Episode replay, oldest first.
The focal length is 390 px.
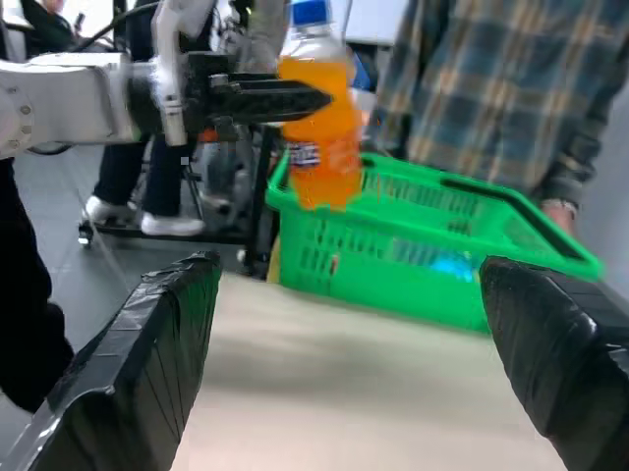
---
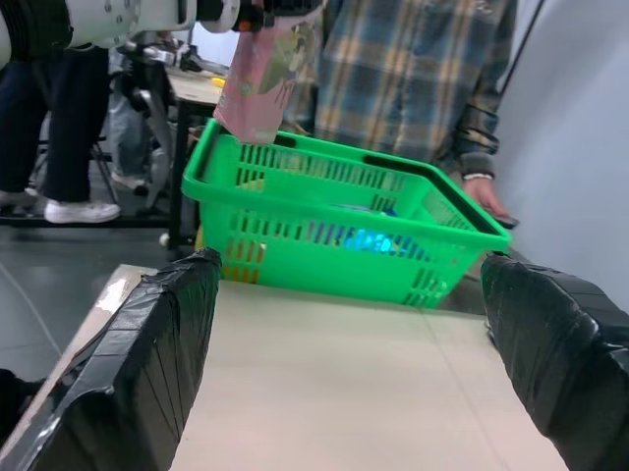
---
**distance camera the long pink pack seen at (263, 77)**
17.2 in or so.

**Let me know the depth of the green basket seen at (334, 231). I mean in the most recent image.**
18.9 in from the camera.

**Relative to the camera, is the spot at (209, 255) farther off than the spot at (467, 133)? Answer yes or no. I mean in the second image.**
no

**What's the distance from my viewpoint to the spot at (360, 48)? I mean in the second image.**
Around 31.5 in.

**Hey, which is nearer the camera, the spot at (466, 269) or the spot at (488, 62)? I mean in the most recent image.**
The spot at (466, 269) is nearer.

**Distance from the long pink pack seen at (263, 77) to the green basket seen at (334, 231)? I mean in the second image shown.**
Somewhere around 7.8 in.

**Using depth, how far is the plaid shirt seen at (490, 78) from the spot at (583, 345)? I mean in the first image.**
Around 32.9 in.

